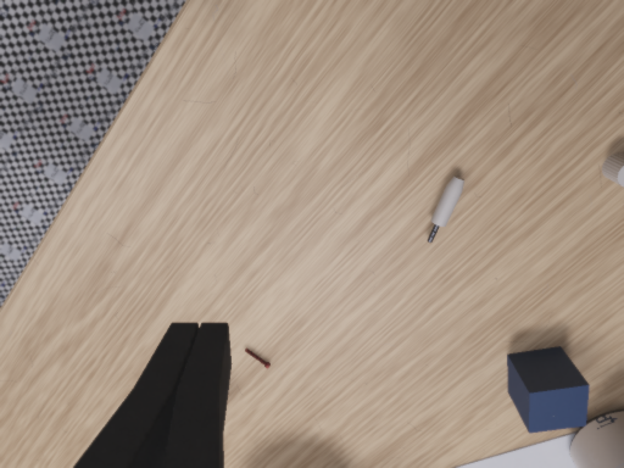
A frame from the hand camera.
How far is the bolt located at (258, 358) from where the picture was taken (centimetres)? Answer: 33.1
Find the distance between the block located at (547, 389) and the camera. In centimetres, please. Answer: 29.7
What's the range from the camera to the plug located at (446, 205) (centimetres)? Answer: 27.0
